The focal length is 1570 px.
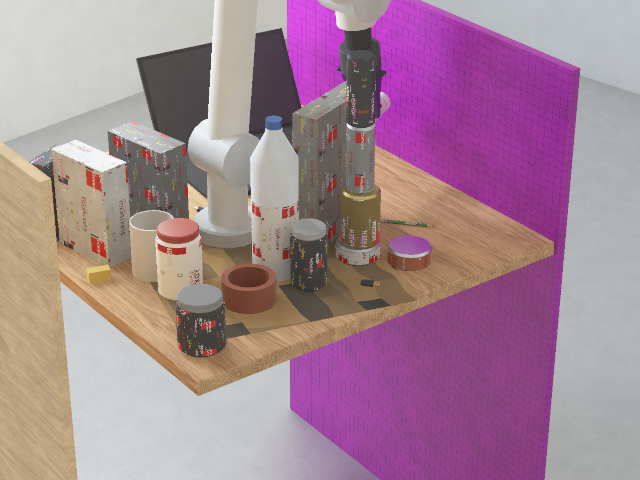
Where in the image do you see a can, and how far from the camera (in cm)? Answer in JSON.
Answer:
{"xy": [409, 253], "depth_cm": 294.4}

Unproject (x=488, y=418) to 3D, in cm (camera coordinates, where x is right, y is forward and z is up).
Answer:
(36.6, 340.4, -38.8)

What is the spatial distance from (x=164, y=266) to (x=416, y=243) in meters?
0.491

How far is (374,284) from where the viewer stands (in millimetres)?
2899

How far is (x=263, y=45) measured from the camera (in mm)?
3491

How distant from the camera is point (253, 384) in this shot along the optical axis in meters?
4.210

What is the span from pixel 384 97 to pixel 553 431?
120.0cm

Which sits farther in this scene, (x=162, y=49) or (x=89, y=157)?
(x=162, y=49)

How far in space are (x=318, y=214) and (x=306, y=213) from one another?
0.024m

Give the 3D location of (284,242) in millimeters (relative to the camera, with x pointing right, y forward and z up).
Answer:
(-65, 2885, -5)

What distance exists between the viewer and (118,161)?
9.537ft

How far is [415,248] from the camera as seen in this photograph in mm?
2961

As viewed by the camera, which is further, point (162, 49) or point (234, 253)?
point (162, 49)

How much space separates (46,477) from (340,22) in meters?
1.075

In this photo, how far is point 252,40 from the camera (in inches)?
113.92

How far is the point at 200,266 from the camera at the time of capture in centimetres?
284.7

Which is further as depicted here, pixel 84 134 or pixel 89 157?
pixel 84 134

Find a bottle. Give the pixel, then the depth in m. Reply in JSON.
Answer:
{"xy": [274, 198], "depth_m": 2.838}

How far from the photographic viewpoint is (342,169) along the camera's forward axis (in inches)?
118.72
